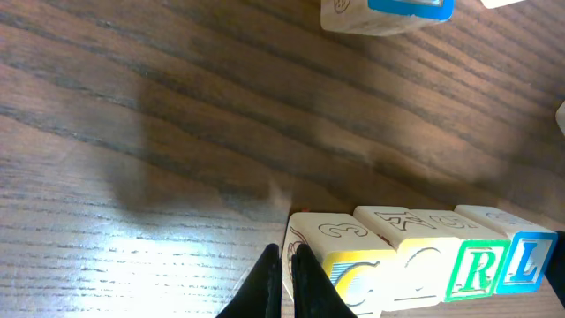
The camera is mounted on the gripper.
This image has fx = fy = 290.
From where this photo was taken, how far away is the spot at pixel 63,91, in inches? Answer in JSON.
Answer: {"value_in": 3.3}
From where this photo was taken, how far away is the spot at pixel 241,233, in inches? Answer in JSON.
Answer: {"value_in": 4.5}
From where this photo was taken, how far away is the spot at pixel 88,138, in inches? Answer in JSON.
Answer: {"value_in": 3.5}
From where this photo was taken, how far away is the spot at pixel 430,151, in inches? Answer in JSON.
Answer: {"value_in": 5.3}
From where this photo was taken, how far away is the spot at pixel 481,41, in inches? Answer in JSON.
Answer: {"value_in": 5.0}
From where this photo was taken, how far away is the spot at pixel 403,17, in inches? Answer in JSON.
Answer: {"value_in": 3.2}
